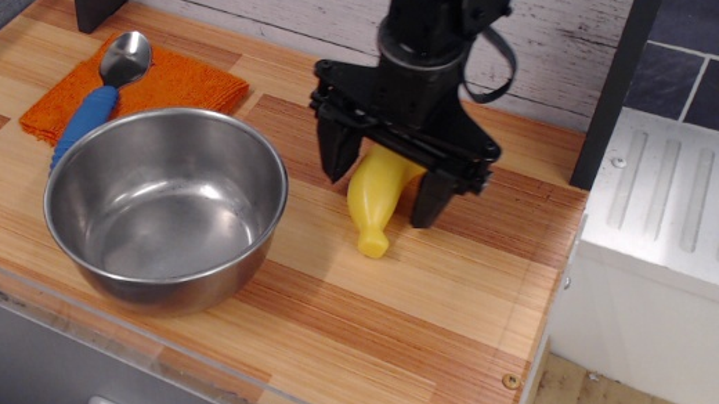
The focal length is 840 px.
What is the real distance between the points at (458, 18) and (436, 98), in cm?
5.1
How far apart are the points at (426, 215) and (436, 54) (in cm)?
10.1
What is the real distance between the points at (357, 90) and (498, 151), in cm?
7.5
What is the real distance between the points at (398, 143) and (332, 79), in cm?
4.7
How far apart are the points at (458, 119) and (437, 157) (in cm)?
2.2
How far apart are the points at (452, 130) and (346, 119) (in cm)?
5.6
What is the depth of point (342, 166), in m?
0.47
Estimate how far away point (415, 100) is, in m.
0.39
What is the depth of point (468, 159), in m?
0.41
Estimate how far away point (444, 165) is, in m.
0.41
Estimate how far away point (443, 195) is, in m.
0.42
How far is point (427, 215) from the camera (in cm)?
43.6
